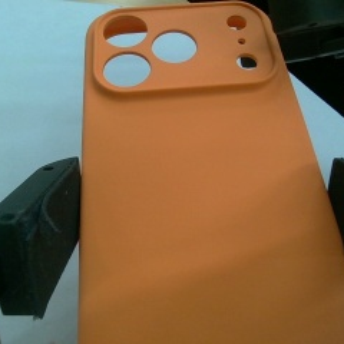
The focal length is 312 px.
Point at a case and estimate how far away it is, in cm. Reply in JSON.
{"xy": [205, 178], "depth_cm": 8.4}
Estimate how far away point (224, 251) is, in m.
0.08
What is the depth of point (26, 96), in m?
0.22
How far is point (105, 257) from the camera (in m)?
0.08
